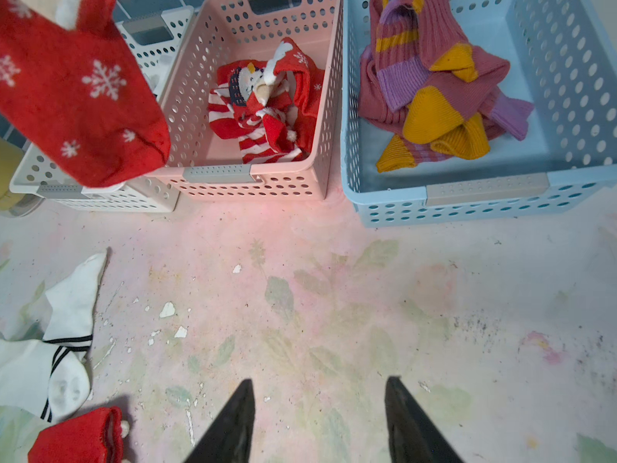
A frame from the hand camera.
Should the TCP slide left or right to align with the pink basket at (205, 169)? Left.
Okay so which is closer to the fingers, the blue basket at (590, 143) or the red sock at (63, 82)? The red sock.
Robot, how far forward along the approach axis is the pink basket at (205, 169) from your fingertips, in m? 0.211 metres.
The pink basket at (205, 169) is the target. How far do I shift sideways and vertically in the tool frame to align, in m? 0.114 metres left, 0.027 metres up.
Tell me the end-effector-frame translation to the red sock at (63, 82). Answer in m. 0.157 metres left, 0.097 metres up, 0.123 metres forward.
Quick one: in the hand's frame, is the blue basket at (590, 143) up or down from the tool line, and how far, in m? 0.057 metres up.
